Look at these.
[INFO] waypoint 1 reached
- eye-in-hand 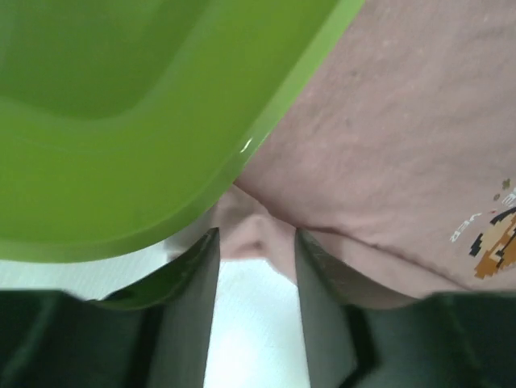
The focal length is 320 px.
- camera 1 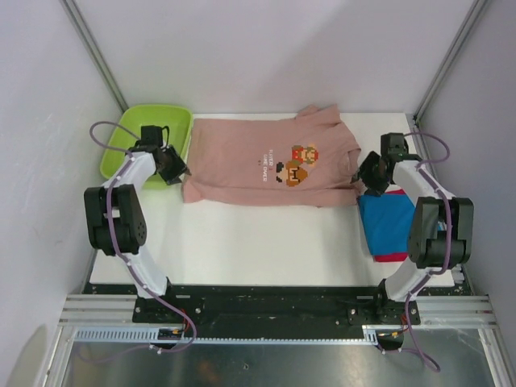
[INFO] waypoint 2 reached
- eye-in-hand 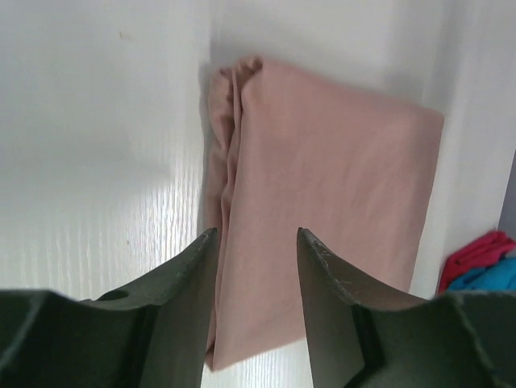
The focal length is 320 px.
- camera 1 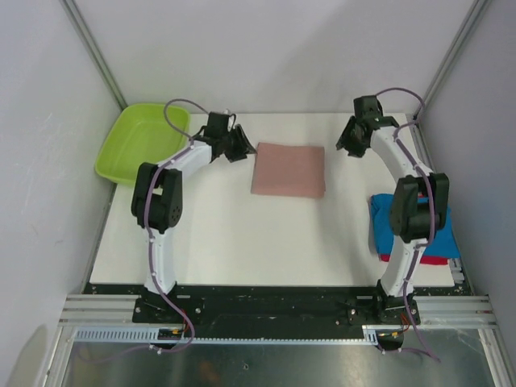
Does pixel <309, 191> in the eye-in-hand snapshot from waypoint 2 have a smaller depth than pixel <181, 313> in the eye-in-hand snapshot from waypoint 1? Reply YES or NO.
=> NO
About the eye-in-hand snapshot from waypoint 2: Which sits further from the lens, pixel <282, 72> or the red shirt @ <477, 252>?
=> red shirt @ <477, 252>
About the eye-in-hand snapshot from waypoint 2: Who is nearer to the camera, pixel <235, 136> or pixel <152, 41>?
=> pixel <152, 41>
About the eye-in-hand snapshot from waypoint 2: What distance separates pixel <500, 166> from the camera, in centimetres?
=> 51.7
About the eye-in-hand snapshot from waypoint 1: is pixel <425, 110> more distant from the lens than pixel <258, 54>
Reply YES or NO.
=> YES
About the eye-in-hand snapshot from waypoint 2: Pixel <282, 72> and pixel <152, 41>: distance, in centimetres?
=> 8.0
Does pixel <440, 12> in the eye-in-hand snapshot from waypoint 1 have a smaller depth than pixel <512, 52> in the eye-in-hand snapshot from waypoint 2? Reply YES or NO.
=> YES
